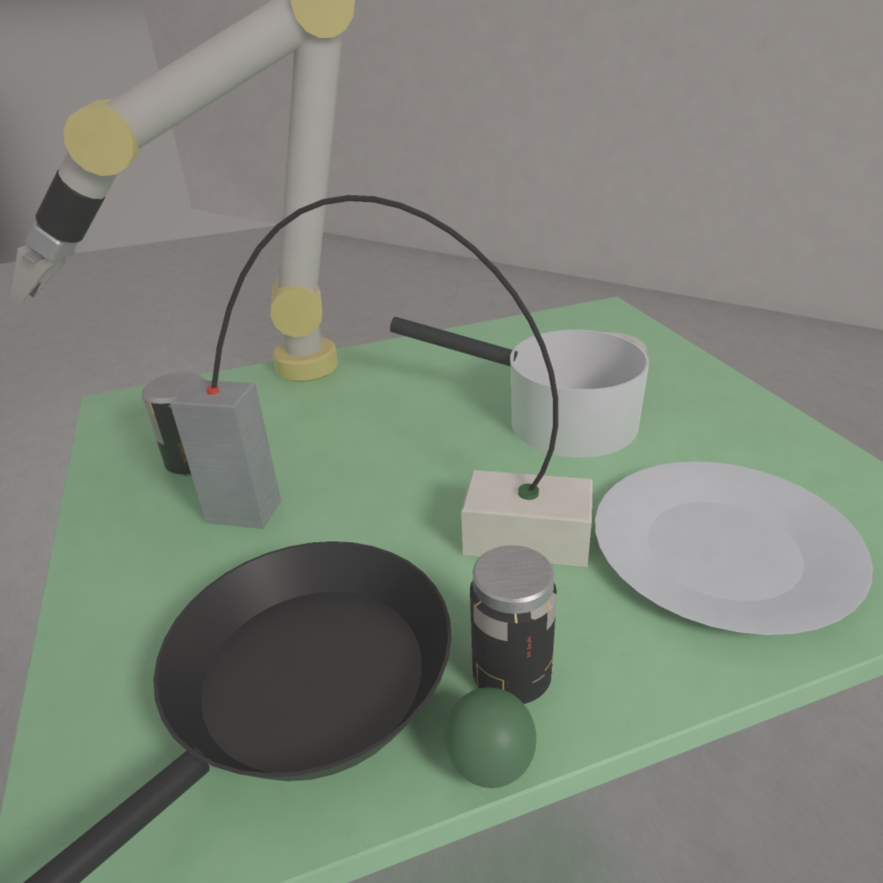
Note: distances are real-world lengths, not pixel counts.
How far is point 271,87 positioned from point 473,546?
4.50m

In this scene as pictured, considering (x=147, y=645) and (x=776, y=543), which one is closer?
(x=147, y=645)

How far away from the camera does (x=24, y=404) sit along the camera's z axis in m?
2.81

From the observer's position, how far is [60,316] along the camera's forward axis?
361.5 cm

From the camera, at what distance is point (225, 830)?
1.584 feet

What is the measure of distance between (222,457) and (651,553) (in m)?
0.45

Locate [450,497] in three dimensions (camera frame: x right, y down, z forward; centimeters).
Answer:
(1.1, 6.4, 78.9)

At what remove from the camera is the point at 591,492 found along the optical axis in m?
0.69

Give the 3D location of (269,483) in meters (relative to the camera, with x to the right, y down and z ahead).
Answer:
(-0.190, 0.046, 0.763)

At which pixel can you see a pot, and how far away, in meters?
(574, 367), 0.957 meters

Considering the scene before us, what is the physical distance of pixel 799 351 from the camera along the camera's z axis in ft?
9.42

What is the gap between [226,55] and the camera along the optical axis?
80.4cm

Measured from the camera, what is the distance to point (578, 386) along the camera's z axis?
0.97 m

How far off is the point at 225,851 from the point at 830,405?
259.7cm

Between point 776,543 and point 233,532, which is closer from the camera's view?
point 776,543

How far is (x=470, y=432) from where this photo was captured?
0.91 meters

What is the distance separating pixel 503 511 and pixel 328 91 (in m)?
0.58

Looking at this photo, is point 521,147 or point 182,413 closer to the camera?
point 182,413

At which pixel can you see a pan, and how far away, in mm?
(283,677), 585 mm
